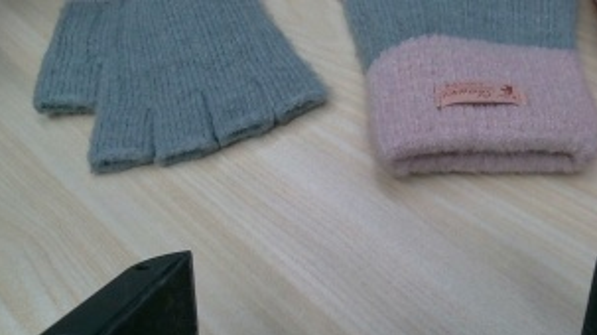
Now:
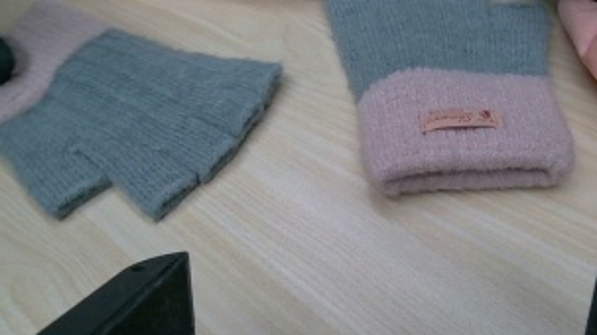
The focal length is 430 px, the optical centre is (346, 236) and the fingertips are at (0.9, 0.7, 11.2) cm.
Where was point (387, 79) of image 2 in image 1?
[399, 47]
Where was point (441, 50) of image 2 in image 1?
[460, 17]
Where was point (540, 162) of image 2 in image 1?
[566, 146]
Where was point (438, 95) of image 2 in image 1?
[456, 66]
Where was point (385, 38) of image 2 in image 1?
[398, 1]
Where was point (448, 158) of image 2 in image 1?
[465, 137]
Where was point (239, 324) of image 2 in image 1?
[229, 311]
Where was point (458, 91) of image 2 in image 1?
[477, 63]
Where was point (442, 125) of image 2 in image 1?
[459, 99]
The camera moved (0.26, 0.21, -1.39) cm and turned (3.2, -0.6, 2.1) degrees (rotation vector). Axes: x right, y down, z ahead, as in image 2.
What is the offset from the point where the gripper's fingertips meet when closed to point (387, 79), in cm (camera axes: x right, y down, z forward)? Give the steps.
Match in image 1: (399, 47)
Lens distortion: small
Corrected for the turn = (399, 47) rotated by (-3.2, 0.6, -2.1) degrees = (396, 73)
Parallax in x = 396 − 387 = 9 px, too small to triangulate
Depth by eye ≈ 18.4 cm
Right of the camera = (x − centre x) × depth / focal length = (387 − 346) × 18.4 / 430 = 1.8 cm
Down from the camera = (y − centre y) × depth / focal length = (79 − 236) × 18.4 / 430 = -6.7 cm
Offset = (right, down, depth) − fingertips = (1.8, -6.7, 18.4) − (0.9, 0.7, 11.2) = (0.9, -7.4, 7.2) cm
Would closing now pinch that exact spot? no
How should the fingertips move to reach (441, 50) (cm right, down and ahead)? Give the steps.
Match in image 1: (460, 17)
Lens distortion: small
Corrected for the turn = (460, 17) rotated by (-3.2, 0.6, -2.1) degrees = (454, 42)
Parallax in x = 454 − 441 = 13 px
Pixels from centre = 454 − 346 = 108 px
Depth = (focal length × move right − pixels from centre × move ahead) / parallax = (430 × 0.26 − 108 × (-1.39)) / 13 = (111.8 − (-150.12)) / 13 = 261.92 / 13 = 20.1 cm
Right of the camera = (x − centre x) × depth / focal length = (441 − 346) × 20.1 / 430 = 4.4 cm
Down from the camera = (y − centre y) × depth / focal length = (50 − 236) × 20.1 / 430 = -8.7 cm
Offset = (right, down, depth) − fingertips = (4.4, -8.7, 20.1) − (0.9, 0.7, 11.2) = (3.5, -9.4, 8.9) cm
Would closing now pinch that exact spot? no
